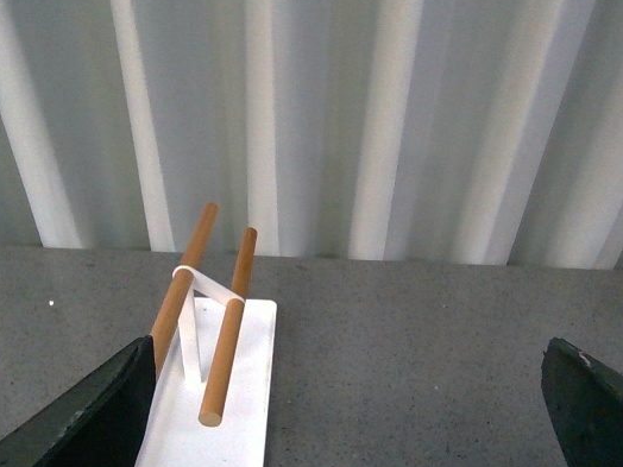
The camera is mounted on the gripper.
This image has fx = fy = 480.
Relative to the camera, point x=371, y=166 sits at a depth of 61.4 centimeters.
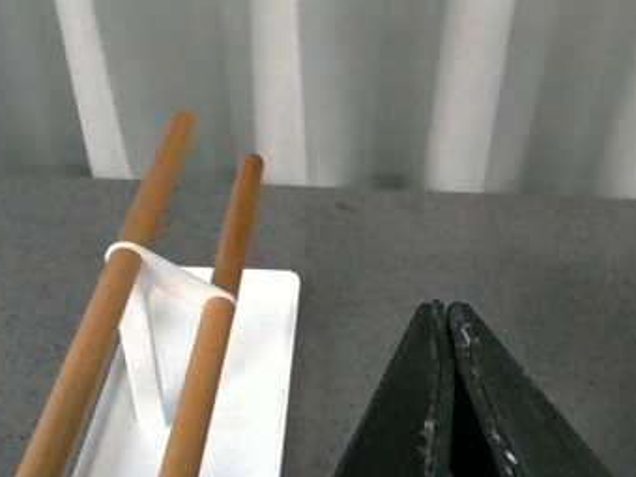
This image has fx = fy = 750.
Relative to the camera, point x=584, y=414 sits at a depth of 45.1 centimeters.
